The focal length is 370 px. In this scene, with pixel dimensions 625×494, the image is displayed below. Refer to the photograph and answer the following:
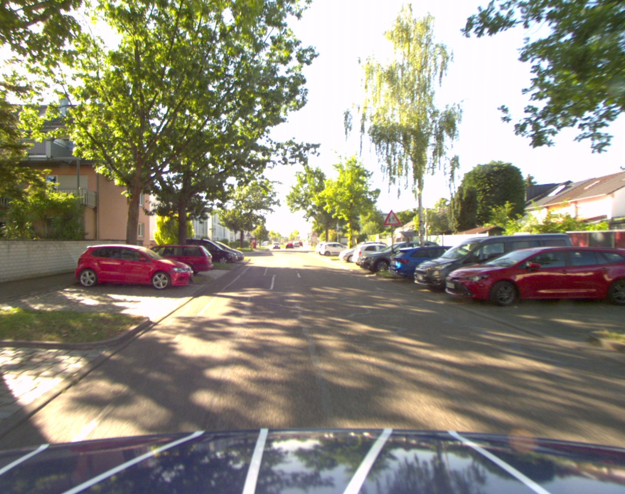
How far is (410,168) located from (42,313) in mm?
16610

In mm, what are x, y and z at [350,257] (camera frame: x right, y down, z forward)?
(2736, 838, 29751)

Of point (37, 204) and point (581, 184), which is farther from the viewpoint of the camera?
point (581, 184)

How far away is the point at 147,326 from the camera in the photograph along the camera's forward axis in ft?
22.7

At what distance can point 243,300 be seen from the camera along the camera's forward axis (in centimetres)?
1040

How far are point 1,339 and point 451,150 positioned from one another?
53.8 ft

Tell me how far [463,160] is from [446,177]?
0.99 metres

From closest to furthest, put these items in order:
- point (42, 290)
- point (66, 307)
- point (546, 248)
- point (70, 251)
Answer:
1. point (66, 307)
2. point (42, 290)
3. point (546, 248)
4. point (70, 251)

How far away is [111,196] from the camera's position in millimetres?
24943

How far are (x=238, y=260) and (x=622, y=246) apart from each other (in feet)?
65.8

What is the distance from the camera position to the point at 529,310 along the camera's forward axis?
1016cm

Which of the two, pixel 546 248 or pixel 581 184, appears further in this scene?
pixel 581 184

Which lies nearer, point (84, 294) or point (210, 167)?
point (84, 294)

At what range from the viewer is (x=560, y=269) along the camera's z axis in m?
10.0

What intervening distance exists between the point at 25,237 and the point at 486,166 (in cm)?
3326

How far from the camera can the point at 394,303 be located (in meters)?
10.9

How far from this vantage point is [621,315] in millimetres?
9626

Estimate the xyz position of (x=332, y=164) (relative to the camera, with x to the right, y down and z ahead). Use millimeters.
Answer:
(1568, -7446, 33489)

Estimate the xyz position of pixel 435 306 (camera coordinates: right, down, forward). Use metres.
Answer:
(3.38, 1.68, 10.92)

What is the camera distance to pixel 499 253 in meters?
12.3

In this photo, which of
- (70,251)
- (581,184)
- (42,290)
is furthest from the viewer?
(581,184)

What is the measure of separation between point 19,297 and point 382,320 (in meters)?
9.67

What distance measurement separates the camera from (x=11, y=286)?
10930 millimetres
